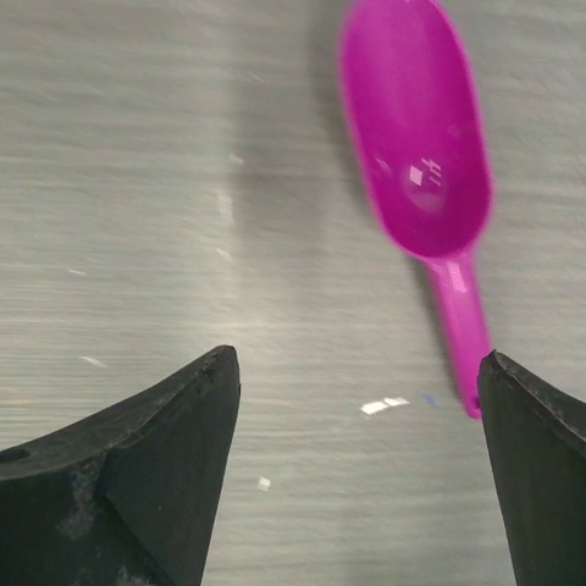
1. how far left or right do the fingers have to go to be in line with the magenta plastic scoop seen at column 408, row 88
A rough figure will do. Answer in a sentence.
Seen from the wrist camera, the magenta plastic scoop is offset from the fingertips by 0.02 m to the right.
2. Teleop check — nudging the hand 0.27 m forward, would it still be short of the magenta plastic scoop?
No
